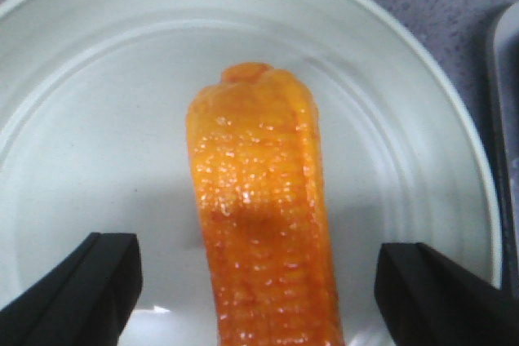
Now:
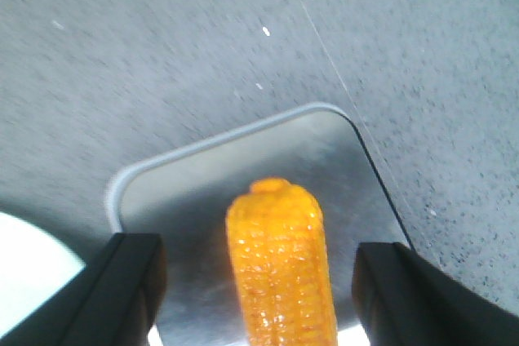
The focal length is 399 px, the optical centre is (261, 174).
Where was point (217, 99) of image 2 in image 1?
out of view
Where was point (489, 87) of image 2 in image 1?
out of view
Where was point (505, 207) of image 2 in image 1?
out of view
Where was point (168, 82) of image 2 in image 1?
out of view
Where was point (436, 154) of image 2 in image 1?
out of view
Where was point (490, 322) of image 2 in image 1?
on the gripper
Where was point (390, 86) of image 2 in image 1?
out of view
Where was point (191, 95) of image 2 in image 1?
out of view
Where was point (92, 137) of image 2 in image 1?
out of view
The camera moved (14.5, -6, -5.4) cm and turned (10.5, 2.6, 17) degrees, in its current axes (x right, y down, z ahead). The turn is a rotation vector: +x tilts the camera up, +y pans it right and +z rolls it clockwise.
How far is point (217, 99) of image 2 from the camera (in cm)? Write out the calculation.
Same point in image 1: out of view, so can't triangulate
Depth ~ 26.0 cm
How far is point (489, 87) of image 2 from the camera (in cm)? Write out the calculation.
Same point in image 1: out of view, so can't triangulate
Depth ~ 27.6 cm
